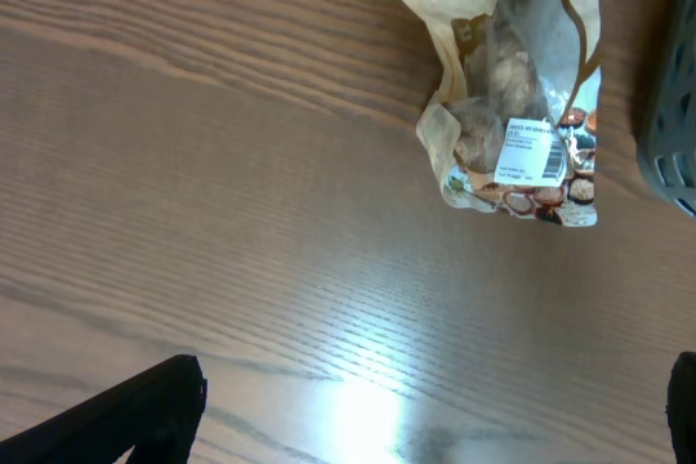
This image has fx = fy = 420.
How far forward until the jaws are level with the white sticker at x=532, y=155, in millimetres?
About 183mm
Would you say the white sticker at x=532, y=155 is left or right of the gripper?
Right
